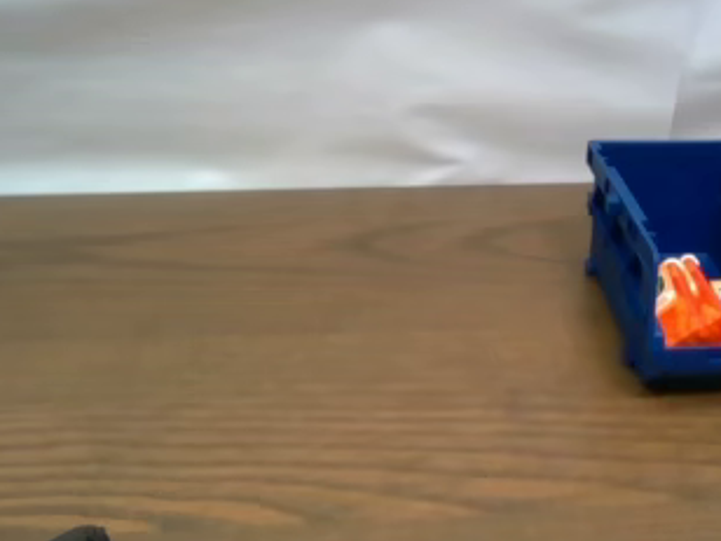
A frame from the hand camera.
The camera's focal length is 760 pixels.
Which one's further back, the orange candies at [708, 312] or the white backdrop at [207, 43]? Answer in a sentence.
Out of the orange candies at [708, 312] and the white backdrop at [207, 43], the one further from the camera is the white backdrop.
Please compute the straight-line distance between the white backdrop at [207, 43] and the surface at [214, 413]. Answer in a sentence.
The segment joining the white backdrop at [207, 43] and the surface at [214, 413] has a length of 29.1 cm.
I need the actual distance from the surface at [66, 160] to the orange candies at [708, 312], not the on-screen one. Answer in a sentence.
The distance from the surface at [66, 160] to the orange candies at [708, 312] is 48.2 cm.
